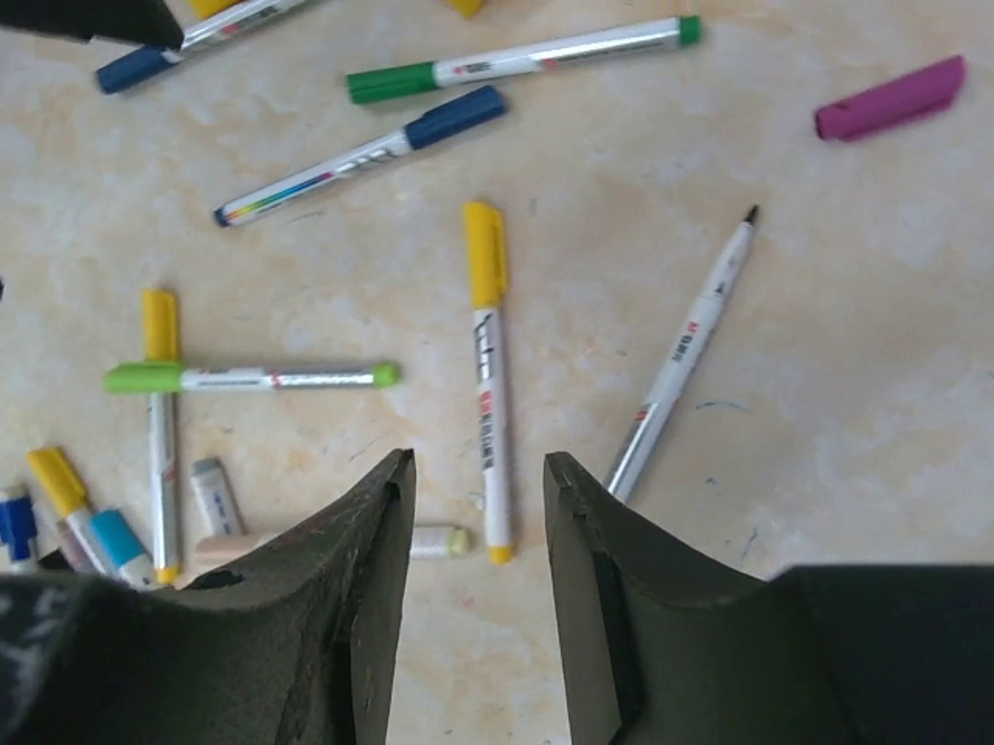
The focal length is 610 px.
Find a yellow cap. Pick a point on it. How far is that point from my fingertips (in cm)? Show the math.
Where the fingertips would meet: pixel (481, 460), depth ≈ 14.9 cm
Yellow cap: pixel (485, 224), depth ≈ 23.5 cm
Ahead = object depth − fingertip depth = 23.5 − 14.9 = 8.6 cm
Right of the fingertips ≈ -0.1 cm
Down from the fingertips ≈ -7.9 cm
Distance = √(ahead² + right² + down²) = √(8.6² + (-0.1)² + (-7.9)²) = 11.7 cm
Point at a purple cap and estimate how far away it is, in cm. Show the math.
Pixel: (926, 92)
Edge pixels: (885, 84), (900, 123)
Span in the image = √((900 − 885)² + (123 − 84)²) = 42 px
Physical span ≈ 1.3 cm
Distance = focal length × physical span / span in the image = 610 × 1.3 / 42 = 18.9 cm
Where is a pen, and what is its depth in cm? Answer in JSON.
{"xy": [477, 107], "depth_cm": 23.3}
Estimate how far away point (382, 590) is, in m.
0.100
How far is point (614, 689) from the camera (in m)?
0.068
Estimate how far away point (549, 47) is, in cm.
22.5
